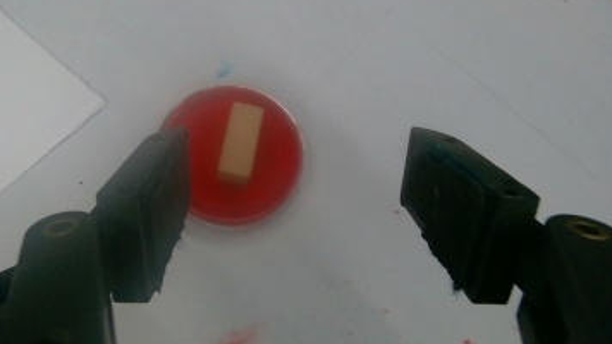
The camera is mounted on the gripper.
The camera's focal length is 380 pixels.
- Does the little wooden block located at column 241, row 140 have a width larger than 3 cm? True or false?
- false
- Where the red dish located at column 282, row 143 currently is, that's where the little wooden block located at column 241, row 140 should go; what's the move in the camera's left/right, up/down and forward/back directions?
- 2.0 cm right, 0.2 cm down and 2.8 cm forward
